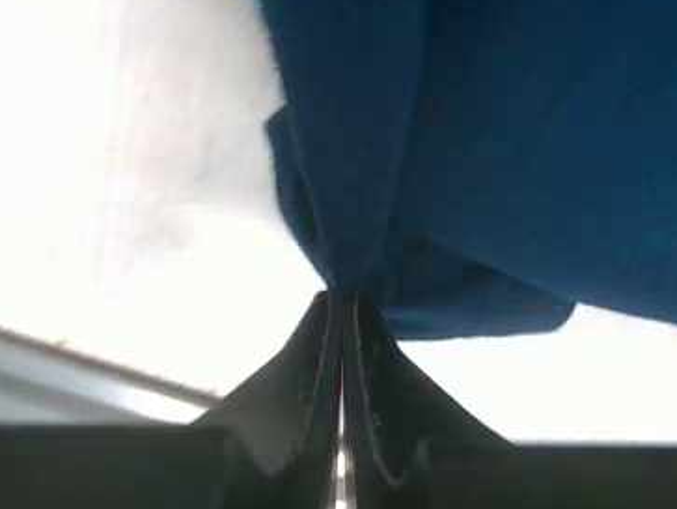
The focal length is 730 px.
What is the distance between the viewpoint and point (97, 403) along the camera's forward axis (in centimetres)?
21.3

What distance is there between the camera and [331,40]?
15.0 cm

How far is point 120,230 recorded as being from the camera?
0.186 metres

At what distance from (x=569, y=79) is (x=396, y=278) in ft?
0.195

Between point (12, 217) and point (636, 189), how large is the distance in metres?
0.152

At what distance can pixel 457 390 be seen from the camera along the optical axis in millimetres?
200

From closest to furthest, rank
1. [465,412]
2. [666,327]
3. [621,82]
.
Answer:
[465,412]
[621,82]
[666,327]

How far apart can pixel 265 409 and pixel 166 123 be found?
0.338ft

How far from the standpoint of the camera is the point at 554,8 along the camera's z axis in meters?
0.145

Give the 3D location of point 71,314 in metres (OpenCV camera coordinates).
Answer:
(-0.073, 0.016, 0.200)

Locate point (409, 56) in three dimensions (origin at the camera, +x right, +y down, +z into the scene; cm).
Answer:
(1.5, -4.1, 15.1)

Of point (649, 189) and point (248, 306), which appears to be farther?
point (248, 306)

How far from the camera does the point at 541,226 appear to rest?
0.538 ft

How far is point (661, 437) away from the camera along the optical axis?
0.201 meters

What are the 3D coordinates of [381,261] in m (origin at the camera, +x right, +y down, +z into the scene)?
(0.010, 0.002, 0.164)

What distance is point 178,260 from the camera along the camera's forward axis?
0.618ft

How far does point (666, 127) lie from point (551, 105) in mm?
25

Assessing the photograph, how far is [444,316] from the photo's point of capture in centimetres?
17.8

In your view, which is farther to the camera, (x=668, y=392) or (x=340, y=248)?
(x=668, y=392)

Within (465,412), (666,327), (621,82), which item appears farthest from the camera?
(666,327)

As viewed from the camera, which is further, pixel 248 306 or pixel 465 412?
pixel 248 306

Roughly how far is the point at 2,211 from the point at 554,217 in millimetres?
137

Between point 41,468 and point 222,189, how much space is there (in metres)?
0.147
